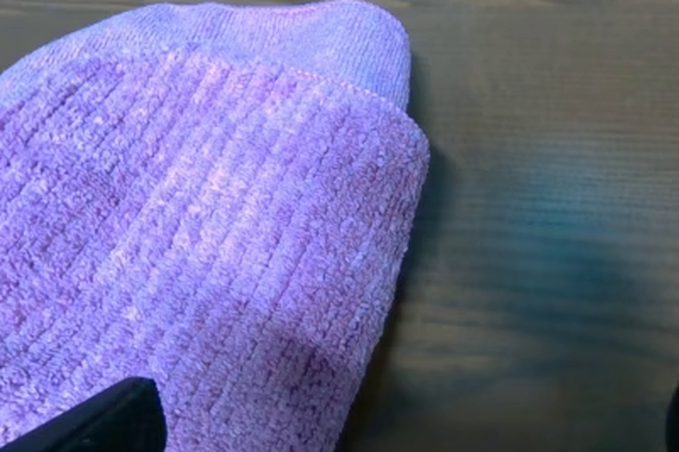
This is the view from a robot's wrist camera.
If you want to line up with the purple cloth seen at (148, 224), is it a left or a right move?
A: right B: left
B

How far must you still advance to be level with the purple cloth?
A: 22 cm B: 12 cm C: 7 cm D: 4 cm
C

